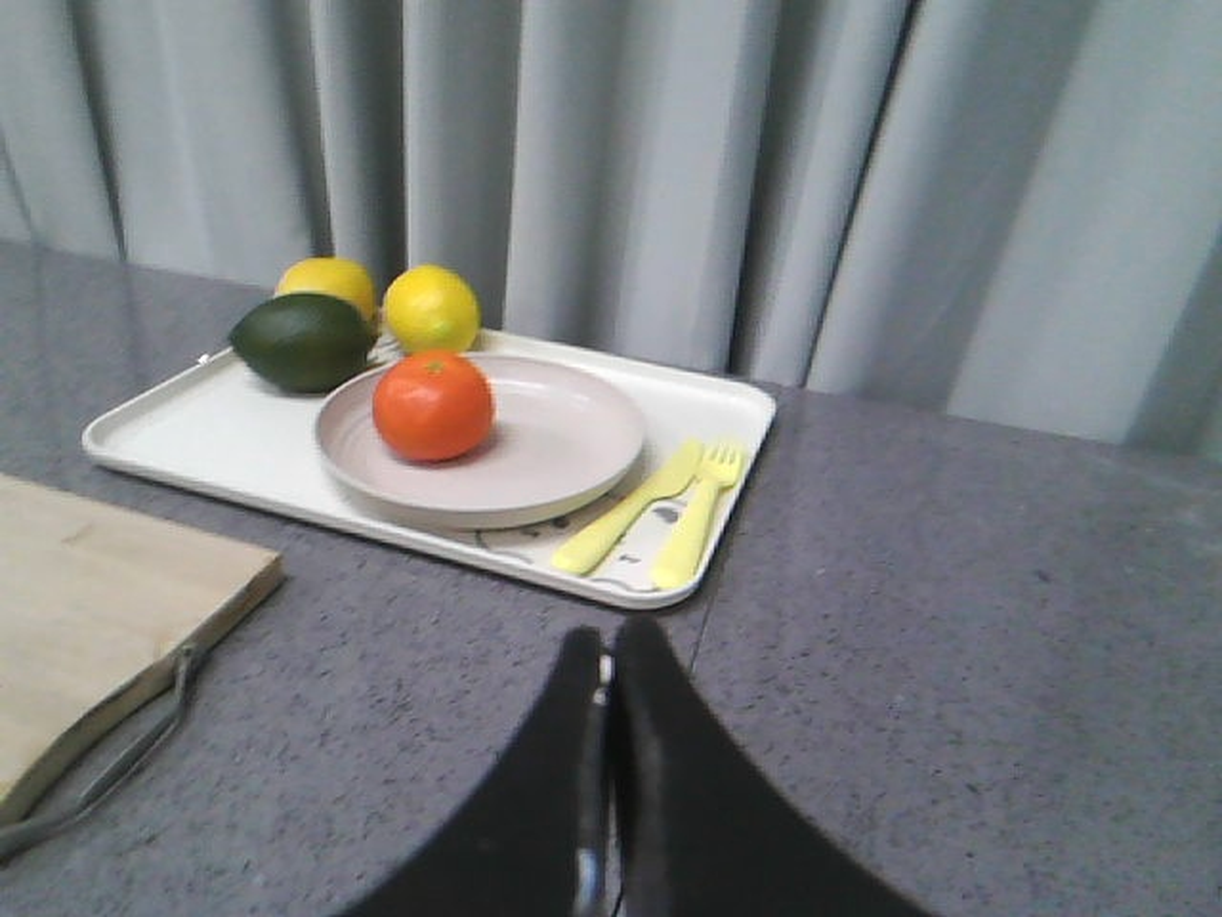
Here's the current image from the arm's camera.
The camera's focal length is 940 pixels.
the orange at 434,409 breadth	7 cm.
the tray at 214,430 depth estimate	58 cm.
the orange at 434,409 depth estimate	54 cm.
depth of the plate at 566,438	61 cm.
